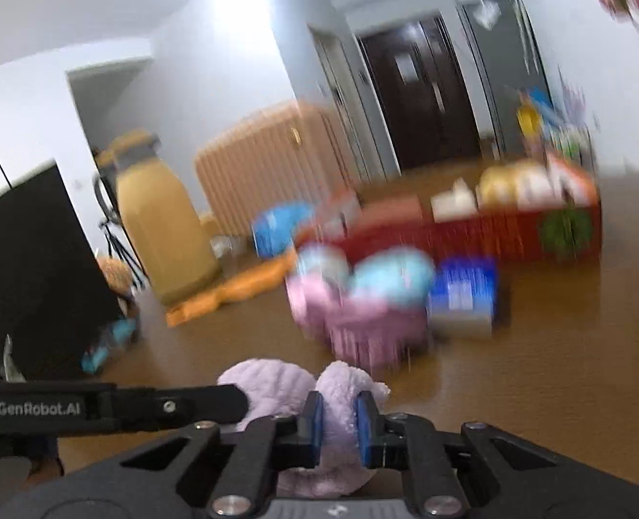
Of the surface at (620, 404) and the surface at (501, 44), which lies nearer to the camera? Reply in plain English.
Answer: I'd say the surface at (620, 404).
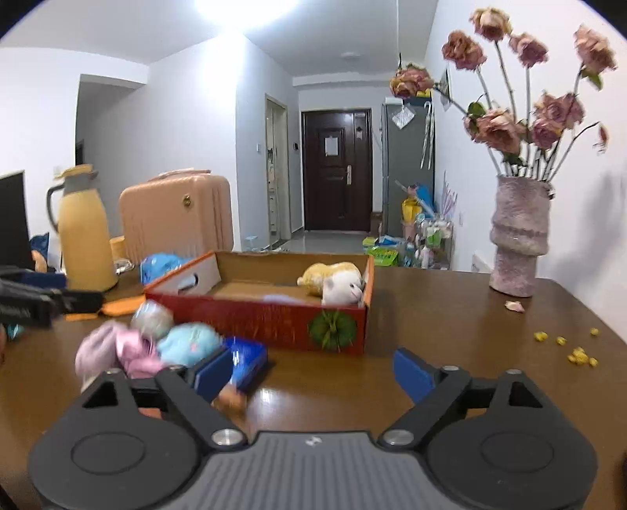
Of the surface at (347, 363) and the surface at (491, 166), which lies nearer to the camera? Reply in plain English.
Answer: I'd say the surface at (347, 363).
